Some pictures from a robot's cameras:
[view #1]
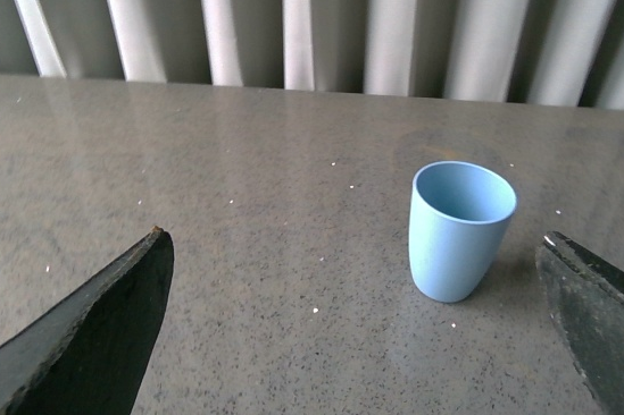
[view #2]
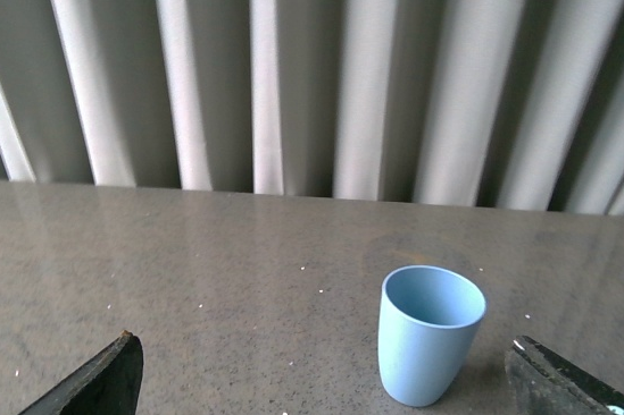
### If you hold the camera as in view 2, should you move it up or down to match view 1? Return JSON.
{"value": "down"}

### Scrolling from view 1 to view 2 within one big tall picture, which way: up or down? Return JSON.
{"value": "up"}

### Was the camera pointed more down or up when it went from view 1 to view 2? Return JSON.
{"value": "up"}

